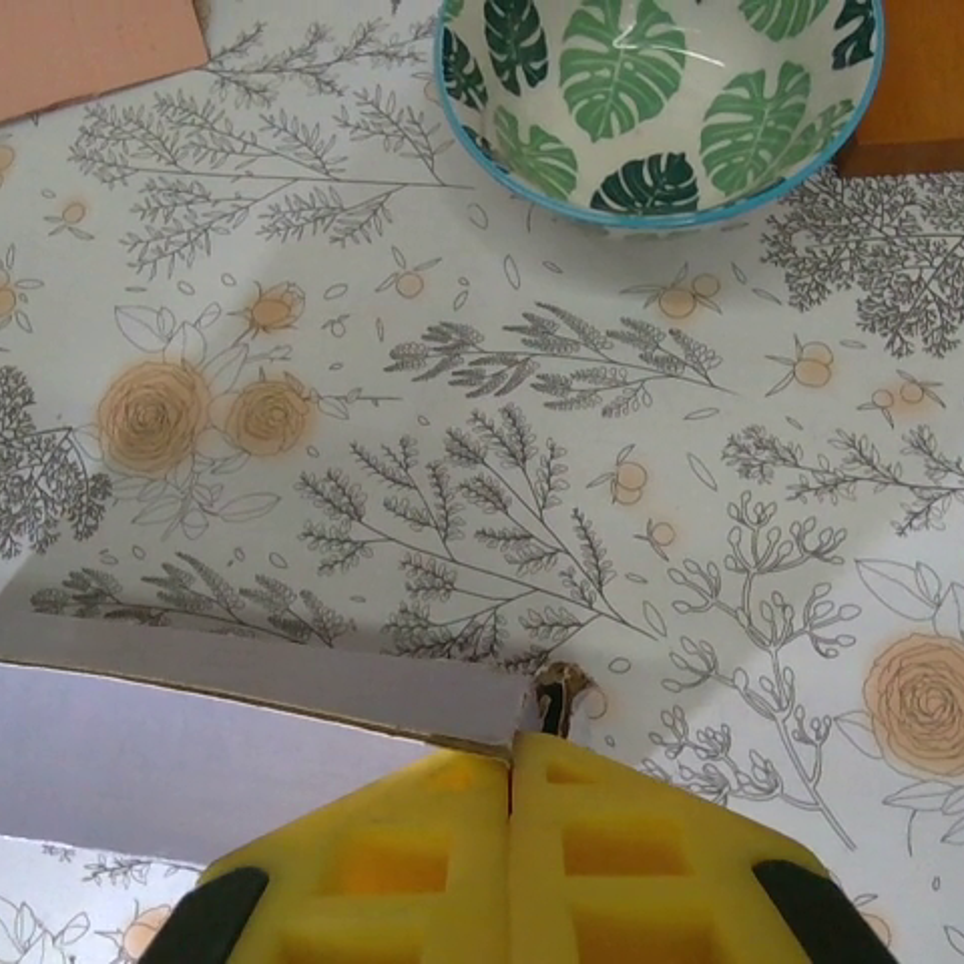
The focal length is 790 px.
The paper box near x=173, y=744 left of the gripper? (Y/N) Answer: Y.
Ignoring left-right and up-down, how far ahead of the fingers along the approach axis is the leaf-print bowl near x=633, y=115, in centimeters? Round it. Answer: Around 22 centimeters forward.
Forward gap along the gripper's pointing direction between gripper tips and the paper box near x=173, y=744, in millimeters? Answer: Something like 6 millimeters.
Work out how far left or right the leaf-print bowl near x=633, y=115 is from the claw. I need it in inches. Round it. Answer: 2 inches to the right to line up with the leaf-print bowl near x=633, y=115.
